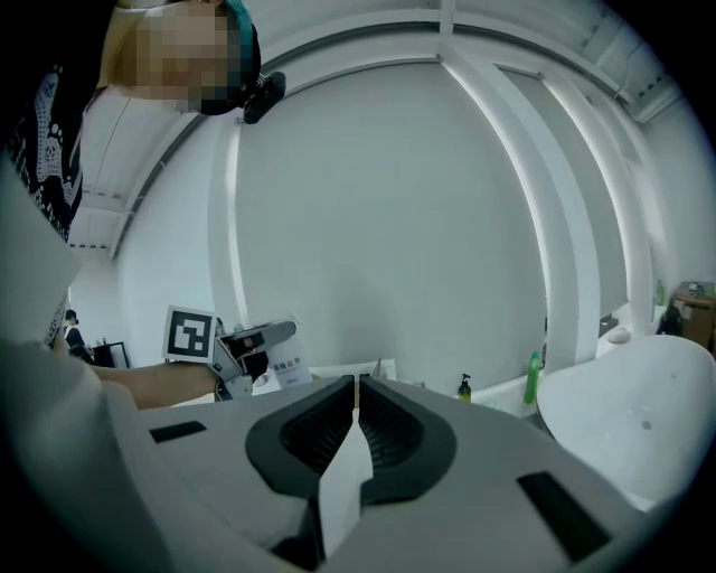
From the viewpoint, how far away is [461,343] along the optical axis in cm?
67.7

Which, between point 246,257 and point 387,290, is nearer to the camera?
point 387,290

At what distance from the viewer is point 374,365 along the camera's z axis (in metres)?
0.586

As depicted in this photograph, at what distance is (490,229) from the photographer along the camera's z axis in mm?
625

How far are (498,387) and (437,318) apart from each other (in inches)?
21.65

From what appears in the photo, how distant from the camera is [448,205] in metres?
0.659

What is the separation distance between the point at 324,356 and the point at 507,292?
0.909m

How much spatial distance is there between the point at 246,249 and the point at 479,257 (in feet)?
3.882

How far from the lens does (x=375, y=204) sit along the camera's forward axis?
717 mm

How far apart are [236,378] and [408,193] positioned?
84.2cm

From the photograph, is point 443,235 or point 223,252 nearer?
point 443,235

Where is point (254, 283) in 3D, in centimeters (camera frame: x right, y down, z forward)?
(-57.5, -1.2, 84.4)

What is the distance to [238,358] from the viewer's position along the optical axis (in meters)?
0.211

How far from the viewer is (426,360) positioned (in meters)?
0.708

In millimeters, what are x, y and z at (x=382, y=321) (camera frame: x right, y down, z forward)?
(100, 158, 733)

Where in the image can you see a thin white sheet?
[341,492]

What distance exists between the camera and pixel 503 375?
64.6 cm
